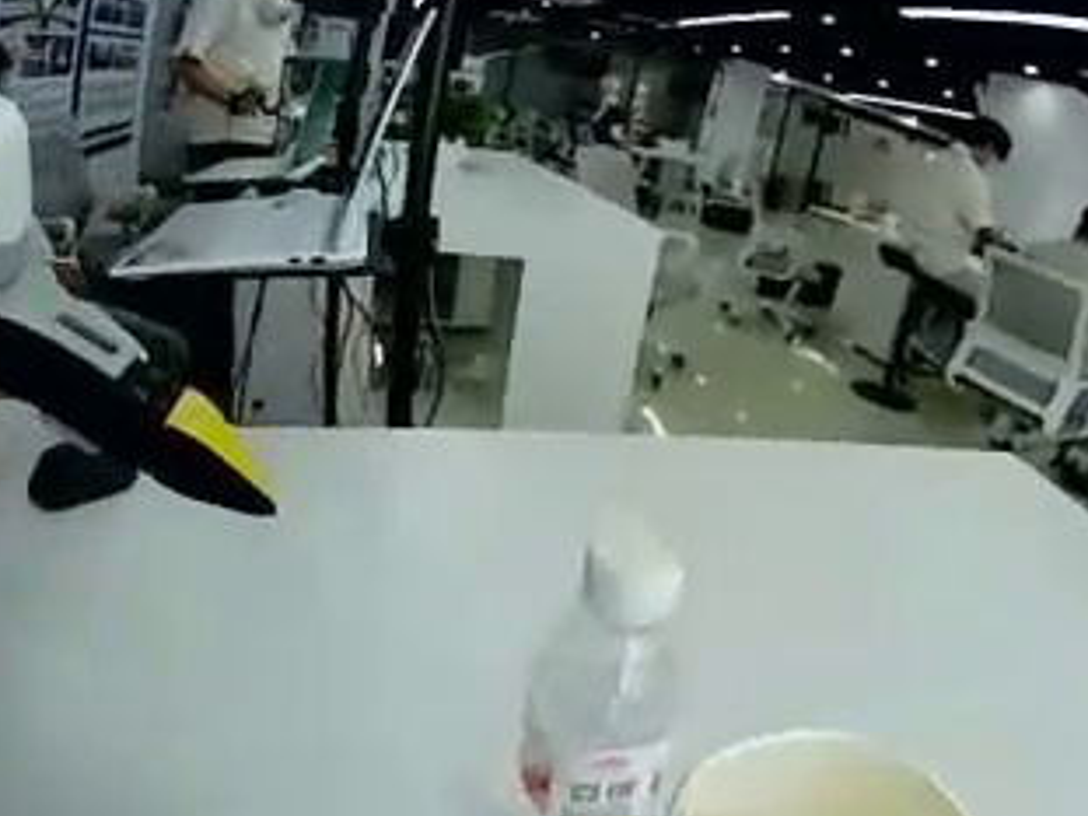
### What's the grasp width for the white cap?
0.042 m

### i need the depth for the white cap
0.289 m

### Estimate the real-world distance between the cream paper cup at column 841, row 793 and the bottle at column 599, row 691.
0.166 m

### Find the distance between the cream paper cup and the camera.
0.139 m

